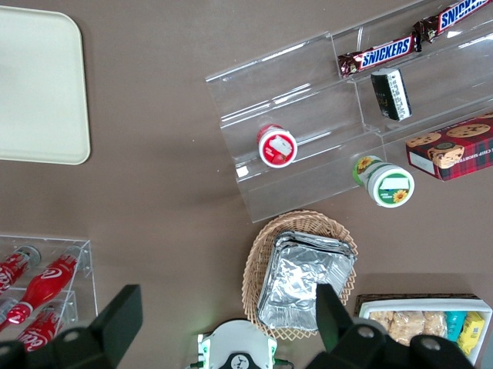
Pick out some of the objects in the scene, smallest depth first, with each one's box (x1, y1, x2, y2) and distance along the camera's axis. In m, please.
white tub with green lid: [353, 155, 414, 208], 0.376 m
white jar with red label: [257, 125, 297, 168], 0.414 m
small black box: [371, 68, 411, 121], 0.419 m
brown candy bar: [337, 35, 415, 78], 0.477 m
silver foil package: [257, 231, 357, 331], 0.565 m
clear plastic tray: [206, 0, 493, 221], 0.573 m
wicker basket: [242, 211, 357, 341], 0.617 m

